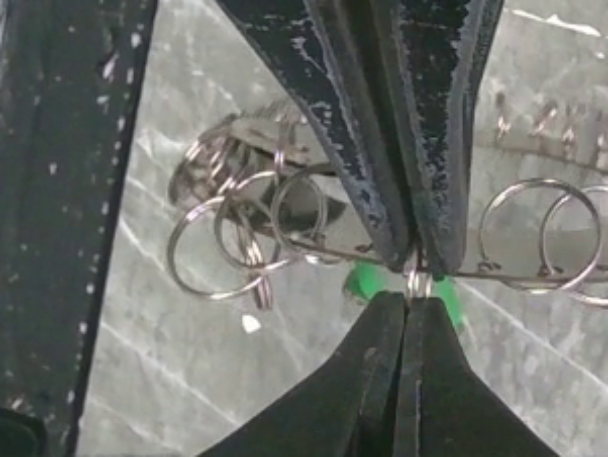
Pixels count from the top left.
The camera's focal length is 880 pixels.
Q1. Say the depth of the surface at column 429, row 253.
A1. 0.143 metres.

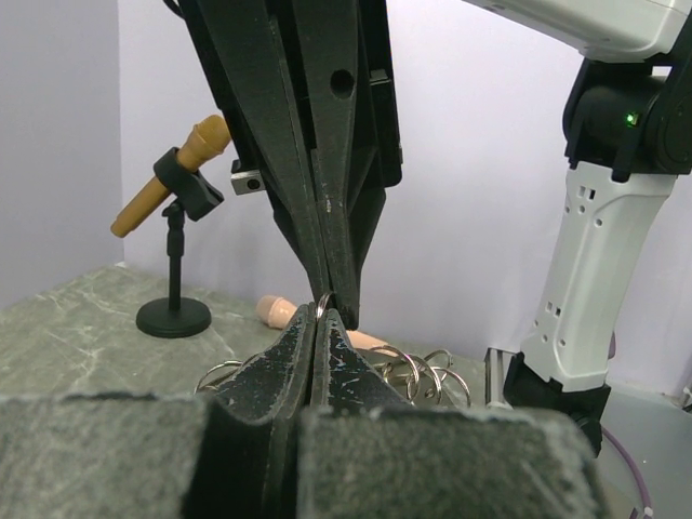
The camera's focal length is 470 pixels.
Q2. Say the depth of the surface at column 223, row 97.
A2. 0.178 metres.

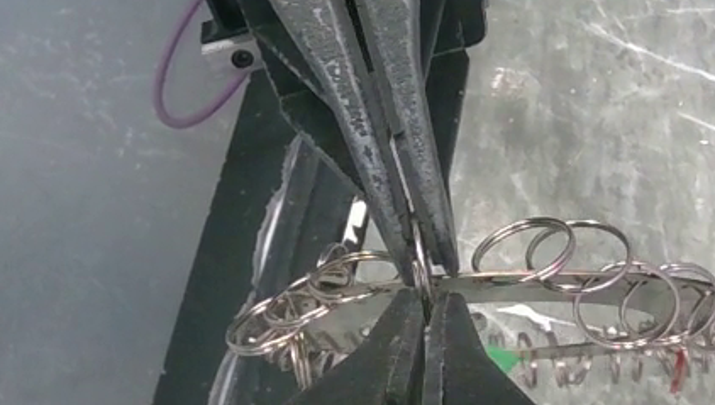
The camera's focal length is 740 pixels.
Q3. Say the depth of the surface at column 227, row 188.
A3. 0.544 metres.

